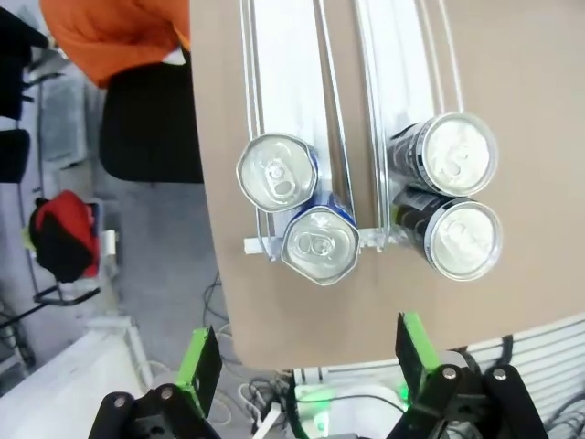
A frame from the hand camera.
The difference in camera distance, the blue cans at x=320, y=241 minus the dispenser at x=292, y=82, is -10.9 cm.
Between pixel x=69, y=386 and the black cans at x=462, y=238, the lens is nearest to the black cans at x=462, y=238.
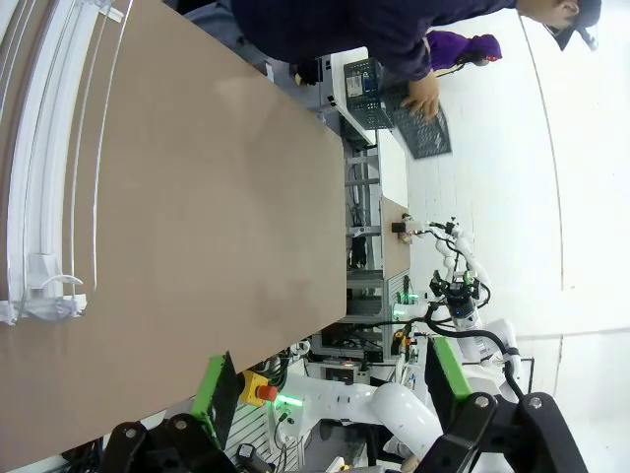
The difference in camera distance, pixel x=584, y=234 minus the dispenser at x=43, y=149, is 343.9 cm.
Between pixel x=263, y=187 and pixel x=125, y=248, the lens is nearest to pixel x=125, y=248.
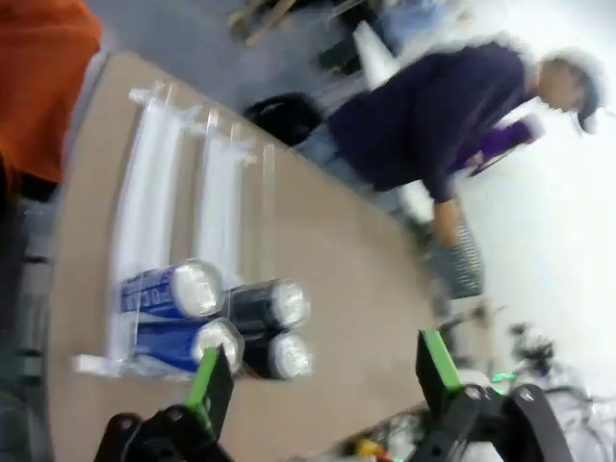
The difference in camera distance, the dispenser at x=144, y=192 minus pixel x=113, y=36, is -67.0 cm.
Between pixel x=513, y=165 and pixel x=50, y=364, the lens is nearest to pixel x=50, y=364.
